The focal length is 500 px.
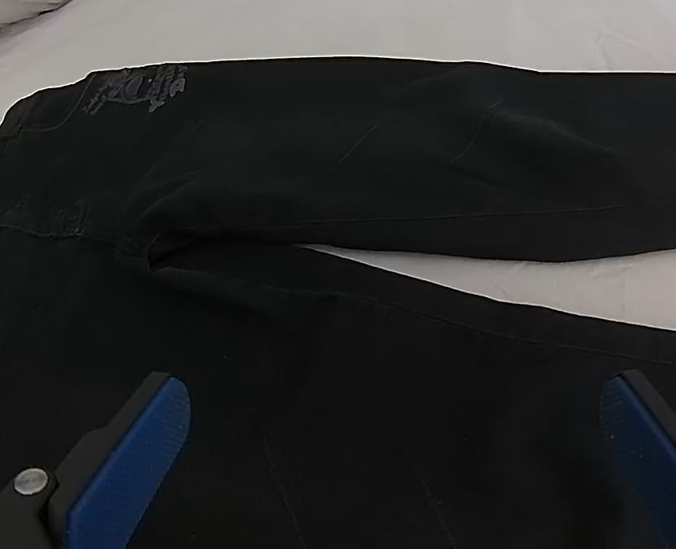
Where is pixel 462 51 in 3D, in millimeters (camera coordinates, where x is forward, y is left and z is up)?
(420, -112, 206)

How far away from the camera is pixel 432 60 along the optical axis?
0.40 m

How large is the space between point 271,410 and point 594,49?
426 millimetres

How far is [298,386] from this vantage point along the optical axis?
0.25 meters

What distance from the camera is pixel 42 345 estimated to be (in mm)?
293

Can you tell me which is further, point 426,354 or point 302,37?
point 302,37

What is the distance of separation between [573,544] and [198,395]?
0.674 feet

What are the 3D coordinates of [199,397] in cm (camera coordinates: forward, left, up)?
(26.0, 7.5, -6.7)

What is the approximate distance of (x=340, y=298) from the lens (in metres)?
0.27

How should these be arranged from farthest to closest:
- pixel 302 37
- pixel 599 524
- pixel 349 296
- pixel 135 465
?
pixel 302 37
pixel 349 296
pixel 599 524
pixel 135 465

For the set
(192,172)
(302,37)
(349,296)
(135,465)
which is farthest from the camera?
(302,37)

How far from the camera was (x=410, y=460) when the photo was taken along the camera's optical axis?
22.9 centimetres

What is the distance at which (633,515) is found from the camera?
19.6cm

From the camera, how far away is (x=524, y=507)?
211 mm

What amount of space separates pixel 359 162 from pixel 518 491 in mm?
217

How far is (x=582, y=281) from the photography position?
0.905 feet

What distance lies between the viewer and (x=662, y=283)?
0.26m

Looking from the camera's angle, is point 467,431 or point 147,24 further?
point 147,24

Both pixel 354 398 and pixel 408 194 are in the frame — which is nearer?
pixel 354 398

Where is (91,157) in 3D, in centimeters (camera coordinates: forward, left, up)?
(38.9, 21.6, 9.5)

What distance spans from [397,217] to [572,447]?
0.530 ft

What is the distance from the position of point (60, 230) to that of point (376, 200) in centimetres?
24.3

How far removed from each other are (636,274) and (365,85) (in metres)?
0.25
